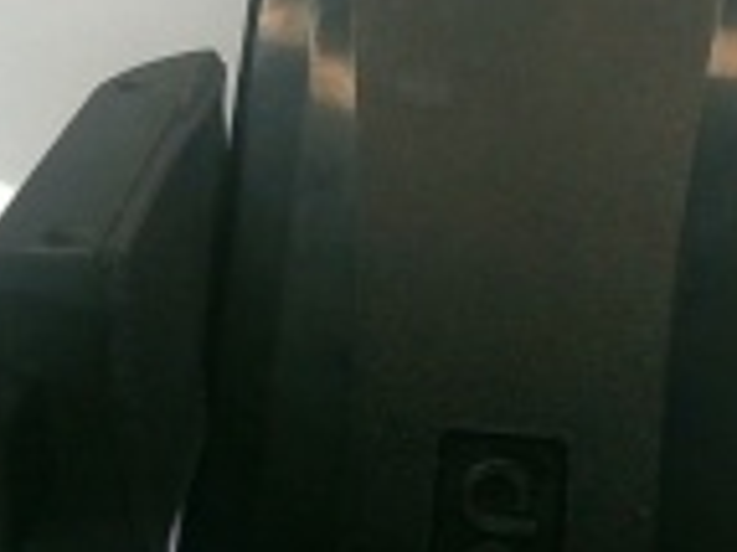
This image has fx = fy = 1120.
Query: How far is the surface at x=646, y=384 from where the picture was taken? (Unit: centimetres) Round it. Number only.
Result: 8
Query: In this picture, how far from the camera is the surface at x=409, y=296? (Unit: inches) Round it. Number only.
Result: 3
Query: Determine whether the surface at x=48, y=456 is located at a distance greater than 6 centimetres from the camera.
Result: Yes
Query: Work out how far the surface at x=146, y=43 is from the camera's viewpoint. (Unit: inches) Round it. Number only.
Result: 7
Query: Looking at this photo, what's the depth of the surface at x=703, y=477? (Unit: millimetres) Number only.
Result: 79
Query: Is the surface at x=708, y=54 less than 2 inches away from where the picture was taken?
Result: No
